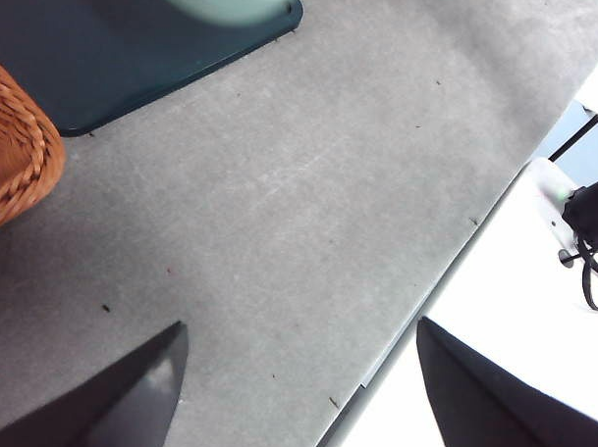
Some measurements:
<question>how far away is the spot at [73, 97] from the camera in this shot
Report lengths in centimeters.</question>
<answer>Approximately 31.0 centimeters</answer>
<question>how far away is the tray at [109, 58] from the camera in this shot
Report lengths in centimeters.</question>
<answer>Approximately 33.3 centimeters</answer>
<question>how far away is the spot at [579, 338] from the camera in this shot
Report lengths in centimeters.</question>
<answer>Approximately 40.9 centimeters</answer>
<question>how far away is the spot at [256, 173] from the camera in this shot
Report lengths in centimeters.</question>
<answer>Approximately 34.8 centimeters</answer>
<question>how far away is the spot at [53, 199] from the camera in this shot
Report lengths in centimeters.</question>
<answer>Approximately 28.4 centimeters</answer>
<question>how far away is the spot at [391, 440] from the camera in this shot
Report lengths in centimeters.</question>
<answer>Approximately 30.6 centimeters</answer>
